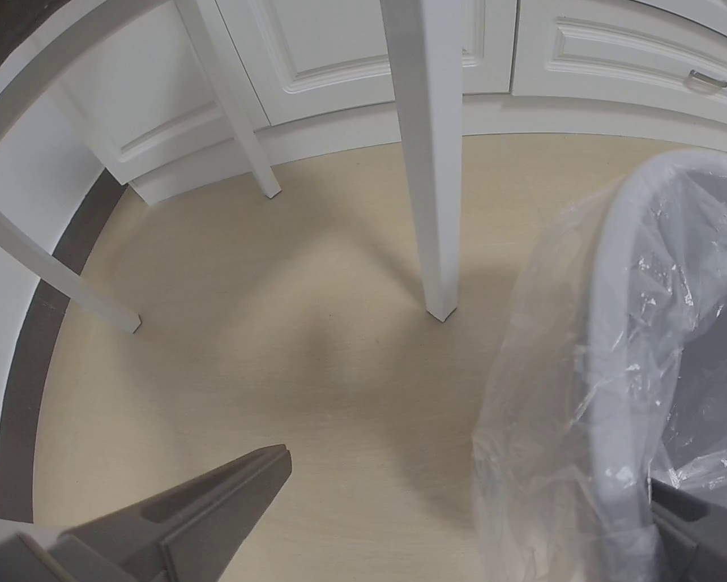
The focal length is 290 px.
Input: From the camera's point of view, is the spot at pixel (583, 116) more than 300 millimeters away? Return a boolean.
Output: true
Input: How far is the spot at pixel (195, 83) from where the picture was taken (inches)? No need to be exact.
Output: About 16 inches.
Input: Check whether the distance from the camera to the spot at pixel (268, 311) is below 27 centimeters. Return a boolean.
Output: false
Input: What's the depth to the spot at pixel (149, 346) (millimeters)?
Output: Its depth is about 414 millimeters.
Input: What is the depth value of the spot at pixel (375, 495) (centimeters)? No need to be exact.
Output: About 24 centimeters.
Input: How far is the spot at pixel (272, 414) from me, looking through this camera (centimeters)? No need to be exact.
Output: Depth: 31 centimeters.
